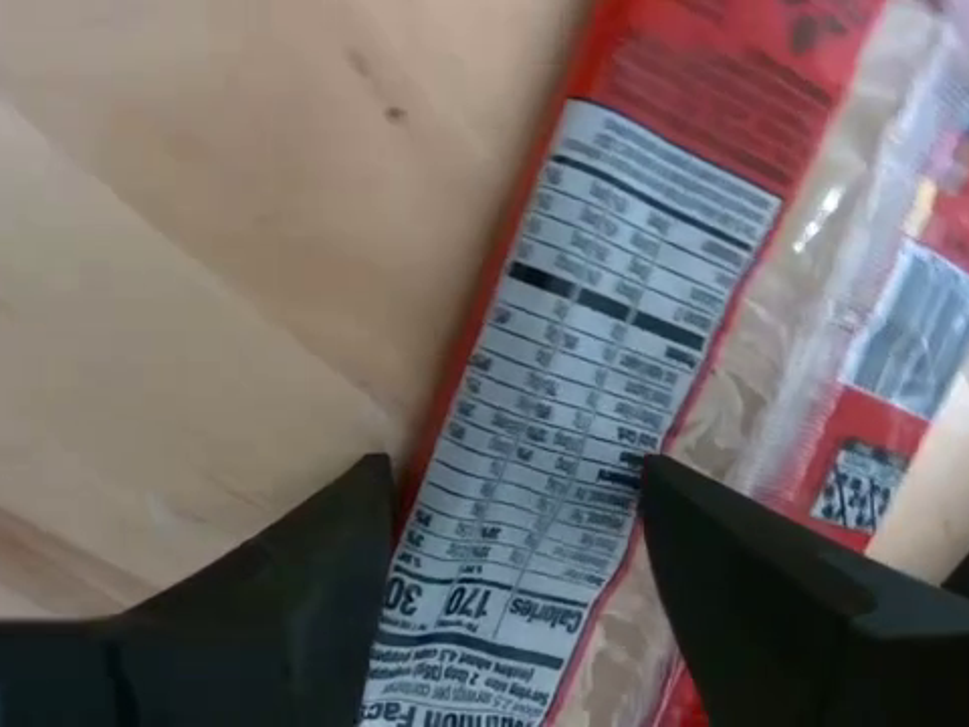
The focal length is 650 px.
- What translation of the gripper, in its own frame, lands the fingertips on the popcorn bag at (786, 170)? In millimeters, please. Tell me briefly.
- You'd move 44 millimeters right, 48 millimeters up and 19 millimeters forward.
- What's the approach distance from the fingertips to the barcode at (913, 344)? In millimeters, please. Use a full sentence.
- To be level with the barcode at (913, 344), the gripper must still advance 28 millimeters.
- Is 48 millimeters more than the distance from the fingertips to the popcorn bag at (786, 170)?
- No
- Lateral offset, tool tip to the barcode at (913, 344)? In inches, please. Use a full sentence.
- The lateral shift required before the jaws line up with the barcode at (913, 344) is 3.2 inches right.
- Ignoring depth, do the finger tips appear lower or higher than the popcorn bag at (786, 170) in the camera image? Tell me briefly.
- In the camera image, the finger tips appear lower than the popcorn bag at (786, 170).
